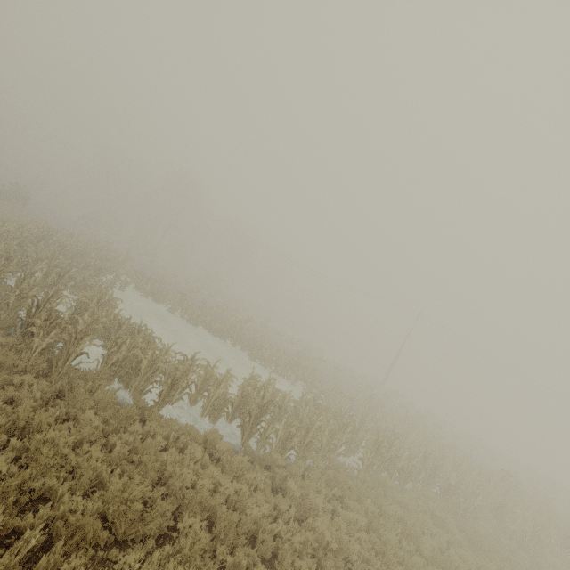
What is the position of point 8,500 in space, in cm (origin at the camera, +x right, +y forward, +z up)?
(-424, 437, -331)

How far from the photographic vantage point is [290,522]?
703 centimetres

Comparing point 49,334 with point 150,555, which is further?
point 49,334

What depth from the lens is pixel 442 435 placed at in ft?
104

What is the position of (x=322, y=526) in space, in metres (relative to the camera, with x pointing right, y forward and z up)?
(0.91, 6.84, -5.81)

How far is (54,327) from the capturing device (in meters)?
8.05

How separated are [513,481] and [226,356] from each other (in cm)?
2096

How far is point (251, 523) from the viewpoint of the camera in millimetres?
6301

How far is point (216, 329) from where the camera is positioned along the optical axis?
22.2 metres

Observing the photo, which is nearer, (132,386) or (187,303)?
(132,386)

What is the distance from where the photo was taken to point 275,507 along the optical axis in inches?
299

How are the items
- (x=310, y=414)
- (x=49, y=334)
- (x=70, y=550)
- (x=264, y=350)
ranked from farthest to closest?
1. (x=264, y=350)
2. (x=310, y=414)
3. (x=49, y=334)
4. (x=70, y=550)

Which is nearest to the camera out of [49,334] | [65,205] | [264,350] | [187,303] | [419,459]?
[49,334]

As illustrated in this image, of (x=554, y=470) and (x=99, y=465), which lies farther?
(x=554, y=470)

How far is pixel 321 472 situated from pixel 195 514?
5982mm

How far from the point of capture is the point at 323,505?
26.4 feet

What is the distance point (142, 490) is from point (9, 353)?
4.82 m
